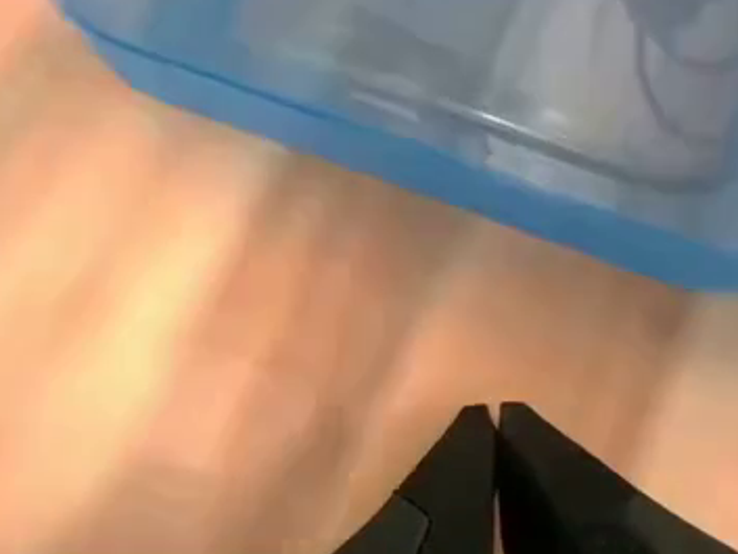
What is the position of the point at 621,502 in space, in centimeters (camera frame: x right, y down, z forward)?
(2.7, 2.4, 6.9)

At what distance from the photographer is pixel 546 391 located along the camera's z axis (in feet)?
0.35

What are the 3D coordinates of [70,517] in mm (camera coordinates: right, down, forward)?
(-43, 35, 100)

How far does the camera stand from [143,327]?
110 millimetres

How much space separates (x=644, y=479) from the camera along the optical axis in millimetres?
103

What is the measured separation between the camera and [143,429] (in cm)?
10.4

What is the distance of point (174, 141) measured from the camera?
0.12 metres

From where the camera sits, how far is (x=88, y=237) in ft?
0.38

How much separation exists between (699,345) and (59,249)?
108 mm

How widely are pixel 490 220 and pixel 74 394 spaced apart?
0.07 meters

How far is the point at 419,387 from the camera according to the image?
4.24 inches

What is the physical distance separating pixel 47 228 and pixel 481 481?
8.3 centimetres

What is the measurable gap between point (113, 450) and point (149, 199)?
4.2 centimetres

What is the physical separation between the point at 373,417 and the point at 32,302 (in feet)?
0.19

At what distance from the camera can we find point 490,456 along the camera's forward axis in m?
0.08

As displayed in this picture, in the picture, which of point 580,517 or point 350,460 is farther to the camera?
point 350,460

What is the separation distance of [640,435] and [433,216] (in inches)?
2.00

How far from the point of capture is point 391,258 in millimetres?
116

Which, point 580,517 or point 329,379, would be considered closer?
point 580,517

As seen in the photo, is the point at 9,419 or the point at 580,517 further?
the point at 9,419

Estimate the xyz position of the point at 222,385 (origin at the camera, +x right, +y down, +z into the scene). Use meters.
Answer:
(-0.022, 0.017, 0.107)
